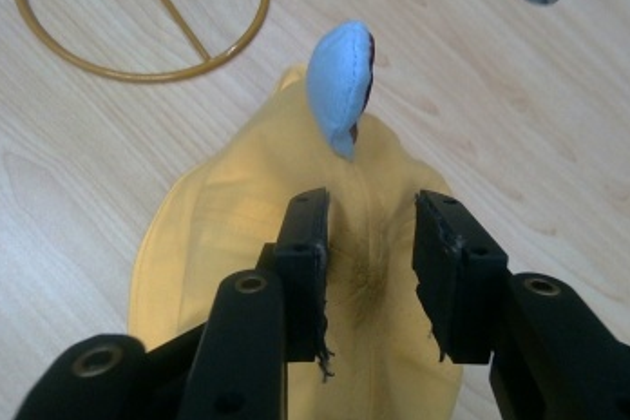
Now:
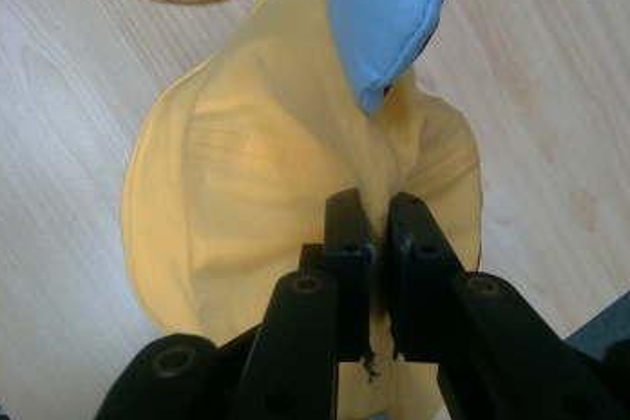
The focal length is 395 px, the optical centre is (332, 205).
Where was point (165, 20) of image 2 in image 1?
[153, 100]
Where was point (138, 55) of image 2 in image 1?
[129, 138]
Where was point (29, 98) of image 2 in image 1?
[14, 204]
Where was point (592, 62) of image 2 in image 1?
[577, 61]
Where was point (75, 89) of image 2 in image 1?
[64, 185]
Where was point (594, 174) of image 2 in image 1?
[621, 164]
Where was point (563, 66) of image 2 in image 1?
[551, 69]
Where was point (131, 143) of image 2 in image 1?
[132, 231]
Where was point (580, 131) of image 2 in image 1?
[590, 125]
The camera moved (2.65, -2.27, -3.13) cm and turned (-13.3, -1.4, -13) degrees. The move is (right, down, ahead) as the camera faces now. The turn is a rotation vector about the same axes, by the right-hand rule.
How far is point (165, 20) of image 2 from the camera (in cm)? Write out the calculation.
In image 1: (153, 100)
Lens distortion: small
Corrected for the turn = (153, 100) rotated by (13.3, 1.4, 13) degrees = (188, -46)
Shift in y = -46 - 20 = -66 px
Pixels from centre = -46 - 205 = -251 px
Depth = (focal length * move down - pixels from centre * move ahead) / shift = (395 * (-2.27) - (-251) * (-3.13)) / (-66) = (-896.65 - 785.63) / (-66) = -1682.28 / (-66) = 25.5 cm
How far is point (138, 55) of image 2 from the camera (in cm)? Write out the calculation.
In image 1: (129, 138)
Lens distortion: small
Corrected for the turn = (129, 138) rotated by (13.3, 1.4, 13) degrees = (157, -8)
Shift in y = -8 - 55 = -63 px
Pixels from centre = -8 - 205 = -213 px
Depth = (focal length * move down - pixels from centre * move ahead) / shift = (395 * (-2.27) - (-213) * (-3.13)) / (-63) = (-896.65 - 666.69) / (-63) = -1563.34 / (-63) = 24.8 cm
